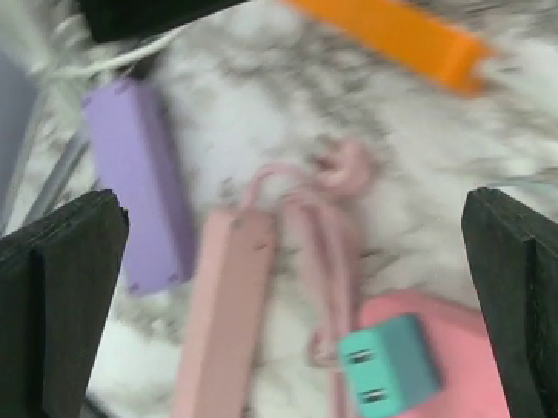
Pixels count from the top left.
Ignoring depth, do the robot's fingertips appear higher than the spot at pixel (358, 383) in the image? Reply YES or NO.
YES
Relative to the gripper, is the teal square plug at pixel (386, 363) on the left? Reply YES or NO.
NO
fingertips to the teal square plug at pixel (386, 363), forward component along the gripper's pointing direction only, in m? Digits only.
0.013
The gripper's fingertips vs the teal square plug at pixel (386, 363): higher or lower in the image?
higher
